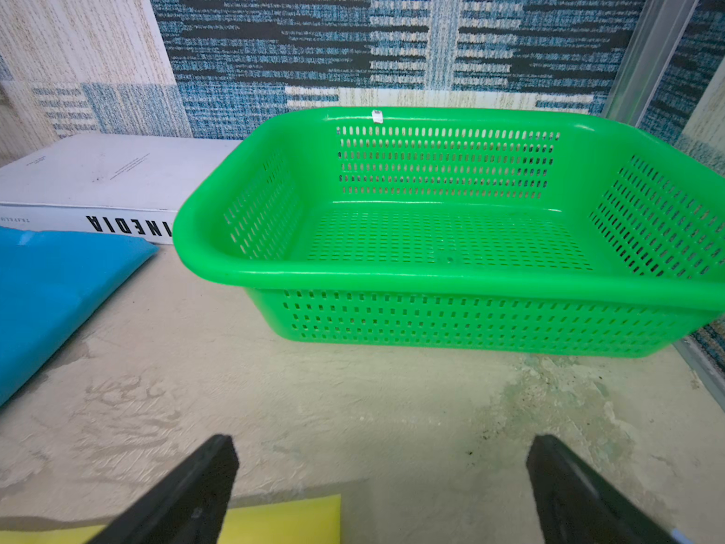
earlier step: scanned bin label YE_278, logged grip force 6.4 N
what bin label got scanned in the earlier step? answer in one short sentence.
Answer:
the scanned bin label was YE_278.
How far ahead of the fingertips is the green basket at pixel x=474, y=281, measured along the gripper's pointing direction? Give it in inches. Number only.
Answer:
3.0
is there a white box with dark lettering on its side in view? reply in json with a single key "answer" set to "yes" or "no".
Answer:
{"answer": "yes"}
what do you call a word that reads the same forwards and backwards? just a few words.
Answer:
a palindrome
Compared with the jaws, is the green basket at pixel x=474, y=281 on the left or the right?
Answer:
right
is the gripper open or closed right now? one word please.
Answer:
open
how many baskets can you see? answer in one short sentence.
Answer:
there is one basket.
